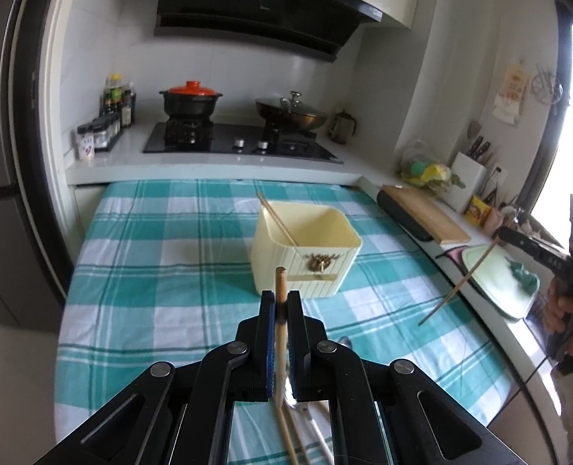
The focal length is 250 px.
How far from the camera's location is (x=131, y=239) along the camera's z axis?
446 millimetres

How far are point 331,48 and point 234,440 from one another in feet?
4.629

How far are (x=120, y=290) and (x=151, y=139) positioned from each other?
632 millimetres

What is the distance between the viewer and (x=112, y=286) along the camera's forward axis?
1.131 ft

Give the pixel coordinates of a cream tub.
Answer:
(305, 246)

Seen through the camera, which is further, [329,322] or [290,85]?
[290,85]

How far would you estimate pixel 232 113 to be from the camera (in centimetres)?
112.7

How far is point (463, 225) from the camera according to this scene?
2.672 feet

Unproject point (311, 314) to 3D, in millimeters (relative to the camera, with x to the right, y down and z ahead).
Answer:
(43, 143, 417)

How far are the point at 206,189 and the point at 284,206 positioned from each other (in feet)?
1.041

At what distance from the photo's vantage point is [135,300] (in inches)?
13.37

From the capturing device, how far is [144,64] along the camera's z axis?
2.634 feet

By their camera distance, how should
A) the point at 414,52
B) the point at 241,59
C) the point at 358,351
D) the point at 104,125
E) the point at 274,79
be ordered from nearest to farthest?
the point at 358,351
the point at 104,125
the point at 414,52
the point at 241,59
the point at 274,79

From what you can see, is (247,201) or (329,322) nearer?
(329,322)

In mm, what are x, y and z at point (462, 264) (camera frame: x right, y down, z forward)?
(476, 83, 546)

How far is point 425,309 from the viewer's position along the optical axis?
1.569ft

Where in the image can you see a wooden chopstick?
[280,331]

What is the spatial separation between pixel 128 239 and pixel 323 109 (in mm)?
1220

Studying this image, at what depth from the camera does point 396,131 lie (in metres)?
0.979

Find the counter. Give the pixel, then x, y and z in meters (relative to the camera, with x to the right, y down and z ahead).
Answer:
(139, 258), at (-0.278, 0.050, 0.413)
